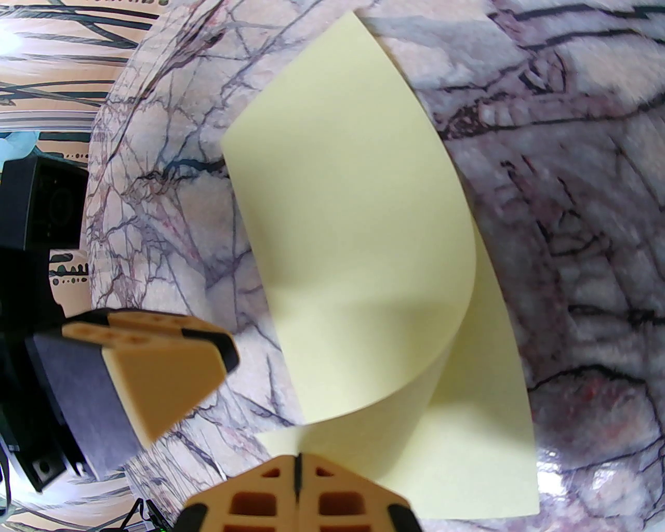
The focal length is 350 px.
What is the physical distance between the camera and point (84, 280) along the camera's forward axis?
2.024 ft

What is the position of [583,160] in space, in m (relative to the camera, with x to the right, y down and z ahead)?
(0.074, -0.029, 0.064)

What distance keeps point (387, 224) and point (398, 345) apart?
41 millimetres

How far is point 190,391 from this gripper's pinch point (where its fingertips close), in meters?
0.04

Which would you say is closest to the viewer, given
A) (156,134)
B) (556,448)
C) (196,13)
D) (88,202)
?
(556,448)

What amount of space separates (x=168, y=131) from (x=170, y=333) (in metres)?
0.18

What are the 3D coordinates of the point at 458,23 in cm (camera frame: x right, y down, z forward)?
(5.2, -8.1, 8.2)

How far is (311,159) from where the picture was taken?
5.36 inches

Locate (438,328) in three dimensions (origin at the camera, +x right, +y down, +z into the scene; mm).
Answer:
(43, 18, 102)

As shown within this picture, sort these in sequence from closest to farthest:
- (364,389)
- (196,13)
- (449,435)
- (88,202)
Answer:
(449,435) → (364,389) → (196,13) → (88,202)

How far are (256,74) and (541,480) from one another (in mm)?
214

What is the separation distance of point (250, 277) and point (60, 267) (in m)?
0.61

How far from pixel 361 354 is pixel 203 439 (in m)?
0.18

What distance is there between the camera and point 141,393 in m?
0.09

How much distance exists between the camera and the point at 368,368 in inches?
4.87

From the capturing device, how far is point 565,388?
7.1cm

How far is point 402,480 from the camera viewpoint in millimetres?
113

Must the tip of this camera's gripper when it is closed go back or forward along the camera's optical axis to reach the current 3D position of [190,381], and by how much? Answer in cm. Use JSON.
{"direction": "forward", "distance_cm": 1.7}

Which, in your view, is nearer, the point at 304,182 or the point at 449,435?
the point at 449,435

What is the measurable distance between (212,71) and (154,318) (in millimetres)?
156

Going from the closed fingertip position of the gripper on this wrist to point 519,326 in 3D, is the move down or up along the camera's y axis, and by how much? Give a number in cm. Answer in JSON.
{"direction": "up", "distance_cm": 3.3}

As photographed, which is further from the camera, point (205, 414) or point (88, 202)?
point (88, 202)

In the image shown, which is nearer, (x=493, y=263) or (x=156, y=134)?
(x=493, y=263)

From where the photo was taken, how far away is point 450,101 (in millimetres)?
91

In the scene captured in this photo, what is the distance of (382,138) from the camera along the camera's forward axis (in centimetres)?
11.1

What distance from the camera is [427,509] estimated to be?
10.4 cm

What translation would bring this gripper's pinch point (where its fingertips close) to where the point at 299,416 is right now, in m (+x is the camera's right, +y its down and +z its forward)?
(-0.003, 0.020, 0.065)
